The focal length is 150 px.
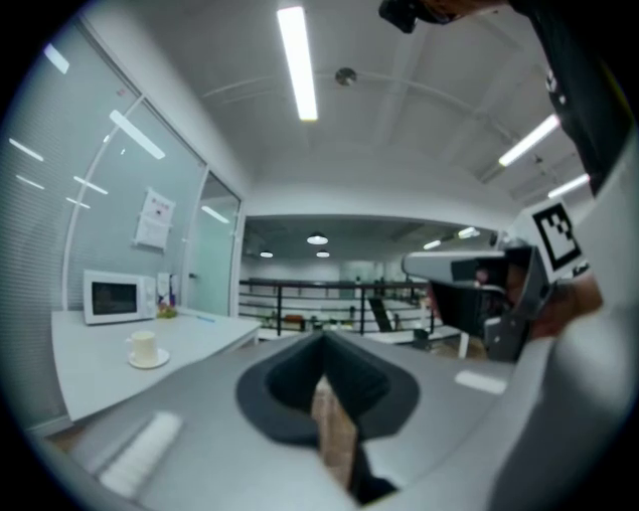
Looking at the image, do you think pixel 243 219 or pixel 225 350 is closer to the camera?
pixel 225 350

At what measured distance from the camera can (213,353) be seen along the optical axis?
1.505ft

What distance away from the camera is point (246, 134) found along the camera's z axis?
81.81 inches

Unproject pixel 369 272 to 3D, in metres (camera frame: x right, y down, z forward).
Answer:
(1.711, 0.565, 4.991)

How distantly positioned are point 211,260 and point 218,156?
56.81 inches

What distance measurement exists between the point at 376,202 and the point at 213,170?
245.3cm

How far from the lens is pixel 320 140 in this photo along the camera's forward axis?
262.7 cm

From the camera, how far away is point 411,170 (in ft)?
8.212

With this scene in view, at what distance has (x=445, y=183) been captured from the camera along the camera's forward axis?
2.434 m

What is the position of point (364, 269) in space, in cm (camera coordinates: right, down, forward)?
(154.3, 46.4, 503.3)

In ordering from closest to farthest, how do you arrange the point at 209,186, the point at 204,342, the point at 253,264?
the point at 204,342 < the point at 209,186 < the point at 253,264

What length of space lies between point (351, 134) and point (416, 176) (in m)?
1.502

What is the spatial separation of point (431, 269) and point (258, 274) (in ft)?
18.499

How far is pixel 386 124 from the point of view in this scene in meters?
2.152

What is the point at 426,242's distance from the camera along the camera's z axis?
5.050 m

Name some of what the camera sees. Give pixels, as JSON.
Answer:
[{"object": "tray", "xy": [152, 361]}]

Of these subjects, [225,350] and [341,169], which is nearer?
[225,350]

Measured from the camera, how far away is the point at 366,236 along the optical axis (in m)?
5.328
